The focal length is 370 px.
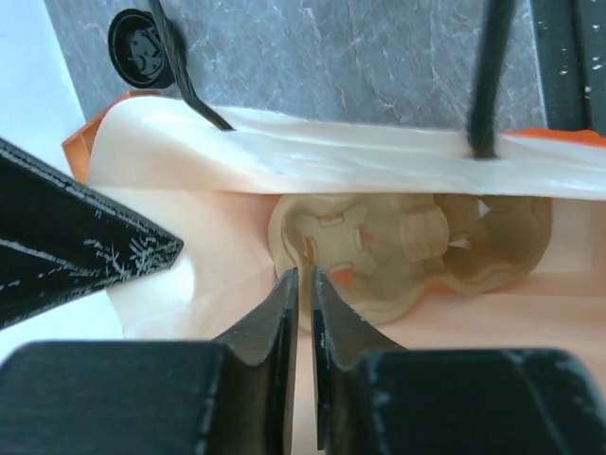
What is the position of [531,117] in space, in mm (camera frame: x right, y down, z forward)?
(172, -86, 284)

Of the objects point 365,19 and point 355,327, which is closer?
point 355,327

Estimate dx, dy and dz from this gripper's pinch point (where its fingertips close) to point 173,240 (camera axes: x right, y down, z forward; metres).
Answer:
(-0.053, -0.014, 0.000)

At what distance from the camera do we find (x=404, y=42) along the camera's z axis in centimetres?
32.2

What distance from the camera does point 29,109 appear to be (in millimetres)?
630

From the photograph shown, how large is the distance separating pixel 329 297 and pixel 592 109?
270 mm

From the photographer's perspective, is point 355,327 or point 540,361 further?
point 355,327

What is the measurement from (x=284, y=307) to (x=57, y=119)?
74.9 cm

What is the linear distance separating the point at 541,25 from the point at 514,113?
0.06m

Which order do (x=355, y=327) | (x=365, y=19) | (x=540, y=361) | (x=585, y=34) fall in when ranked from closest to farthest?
(x=540, y=361) → (x=355, y=327) → (x=585, y=34) → (x=365, y=19)

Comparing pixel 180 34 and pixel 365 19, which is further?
pixel 180 34

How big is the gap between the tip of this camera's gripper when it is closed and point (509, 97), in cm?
24.4

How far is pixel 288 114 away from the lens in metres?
0.42

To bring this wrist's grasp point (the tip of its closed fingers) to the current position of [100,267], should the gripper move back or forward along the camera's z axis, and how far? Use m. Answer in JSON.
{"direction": "back", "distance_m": 0.020}

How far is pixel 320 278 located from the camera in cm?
12.7

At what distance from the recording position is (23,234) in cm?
11.0

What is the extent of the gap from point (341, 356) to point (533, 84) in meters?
0.30

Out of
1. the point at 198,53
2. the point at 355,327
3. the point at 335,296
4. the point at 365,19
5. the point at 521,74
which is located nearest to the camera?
the point at 355,327

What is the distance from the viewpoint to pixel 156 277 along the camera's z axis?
0.15 meters

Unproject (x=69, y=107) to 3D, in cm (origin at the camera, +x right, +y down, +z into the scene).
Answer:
(-44.0, -22.3, 67.6)

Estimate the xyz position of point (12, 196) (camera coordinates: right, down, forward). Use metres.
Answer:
(-0.086, -0.009, 0.106)

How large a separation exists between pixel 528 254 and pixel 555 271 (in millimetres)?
45

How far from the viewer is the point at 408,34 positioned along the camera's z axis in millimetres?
318

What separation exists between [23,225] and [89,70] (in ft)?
2.13

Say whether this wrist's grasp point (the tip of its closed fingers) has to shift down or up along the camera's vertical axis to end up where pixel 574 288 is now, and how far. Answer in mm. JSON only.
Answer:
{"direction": "down", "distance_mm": 29}

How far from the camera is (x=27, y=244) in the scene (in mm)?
112

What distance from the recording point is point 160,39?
0.46 meters
